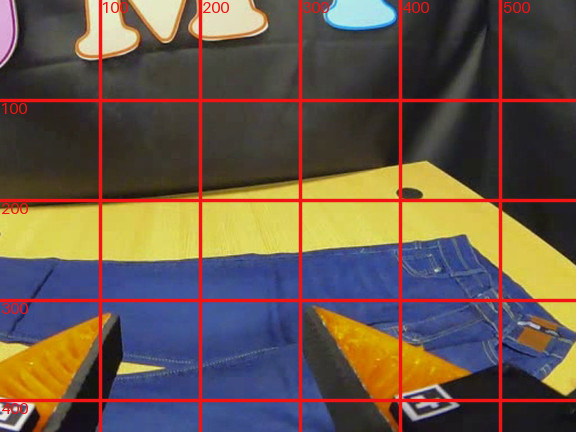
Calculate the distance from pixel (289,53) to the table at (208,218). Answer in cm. 37.6 centimetres.
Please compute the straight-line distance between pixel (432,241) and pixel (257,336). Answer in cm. 32.1 centimetres.
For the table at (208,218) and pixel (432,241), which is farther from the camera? The table at (208,218).
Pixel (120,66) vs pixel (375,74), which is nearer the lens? Pixel (120,66).
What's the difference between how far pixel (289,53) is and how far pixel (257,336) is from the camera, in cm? 20.1 centimetres.
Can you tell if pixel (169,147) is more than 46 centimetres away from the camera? Yes.
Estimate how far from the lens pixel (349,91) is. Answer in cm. 69.1 centimetres.
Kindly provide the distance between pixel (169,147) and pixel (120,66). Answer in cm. 19.5 centimetres.
